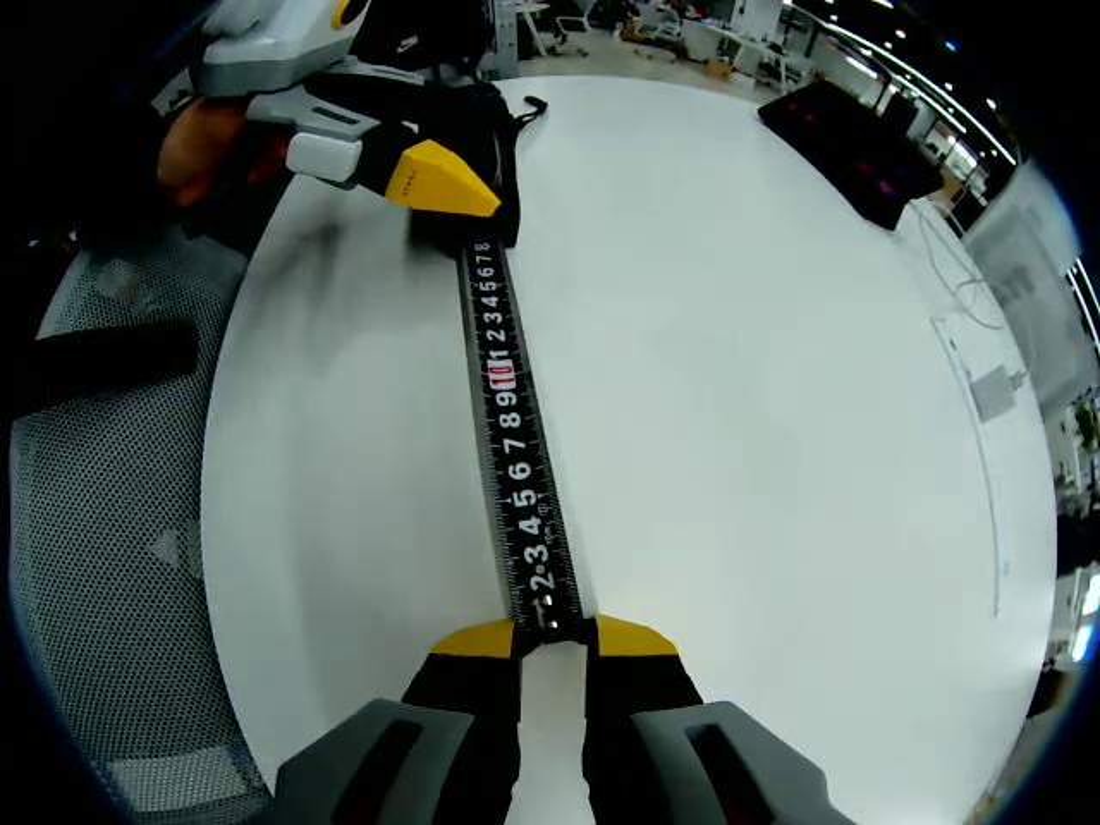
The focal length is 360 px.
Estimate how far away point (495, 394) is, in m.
0.132
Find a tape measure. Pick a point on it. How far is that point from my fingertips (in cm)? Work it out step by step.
Where the fingertips would meet: at (564, 605), depth ≈ 12.5 cm
Tape measure: at (521, 494), depth ≈ 12.0 cm
Forward = object depth - fingertip depth = 12.0 - 12.5 = -0.5 cm
Right of the fingertips ≈ -1.5 cm
Down from the fingertips ≈ -4.4 cm
Straight-line distance = sqrt(forward^2 + right^2 + down^2) = sqrt((-0.5)^2 + (-1.5)^2 + (-4.4)^2) = 4.7 cm
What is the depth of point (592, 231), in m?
0.181
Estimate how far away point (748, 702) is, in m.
0.112
